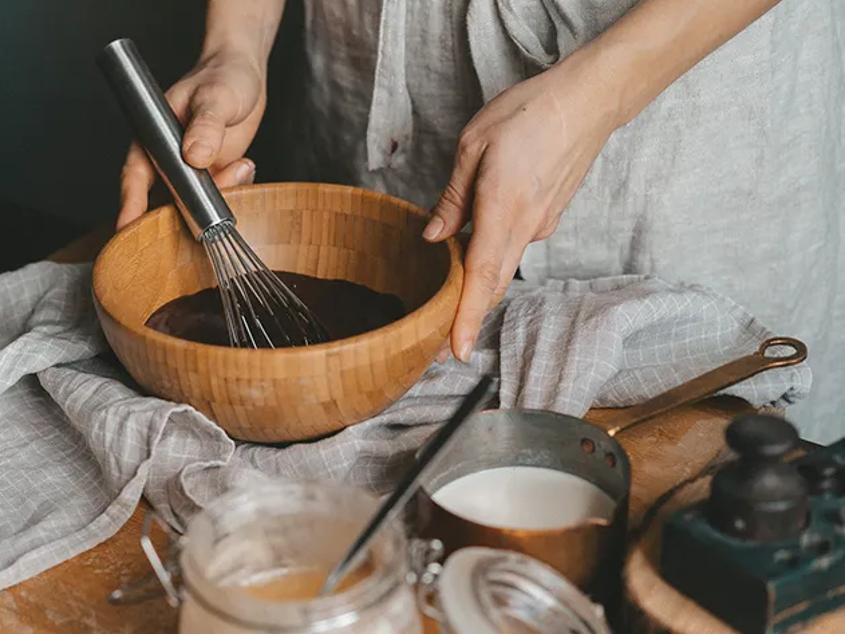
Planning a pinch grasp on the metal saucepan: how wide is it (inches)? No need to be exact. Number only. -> 4
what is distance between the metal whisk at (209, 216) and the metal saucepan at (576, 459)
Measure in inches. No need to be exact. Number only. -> 12
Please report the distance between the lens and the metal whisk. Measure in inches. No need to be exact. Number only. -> 48
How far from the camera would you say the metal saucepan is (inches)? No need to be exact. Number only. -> 42
